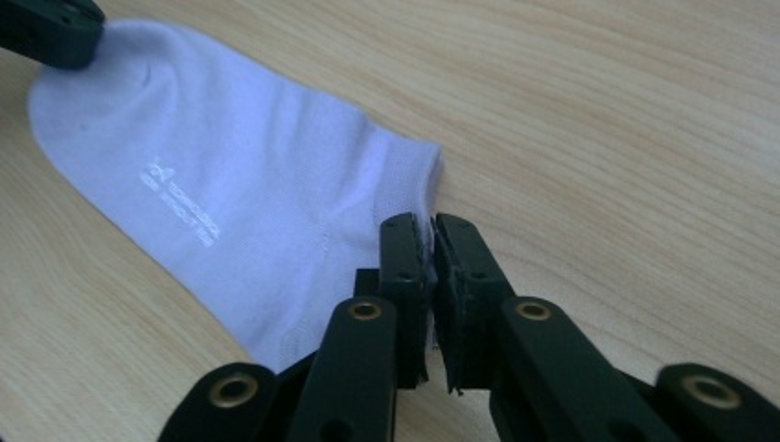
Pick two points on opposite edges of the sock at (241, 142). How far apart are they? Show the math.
Actual size ≈ 8.2 cm
Edges: (143, 247), (297, 84)
Size in pixels = √((297 - 143)² + (247 - 84)²) = 224 px
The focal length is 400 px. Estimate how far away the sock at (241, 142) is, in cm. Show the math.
Depth = focal length × actual size / size in pixels = 400 × 8.2 / 224 = 14.6 cm
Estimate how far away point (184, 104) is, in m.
0.160
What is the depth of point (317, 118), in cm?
13.9
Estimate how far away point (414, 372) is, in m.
0.078
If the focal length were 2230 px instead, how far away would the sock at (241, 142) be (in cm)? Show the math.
Depth = focal length × actual size / size in pixels = 2230 × 8.2 / 224 = 81.6 cm
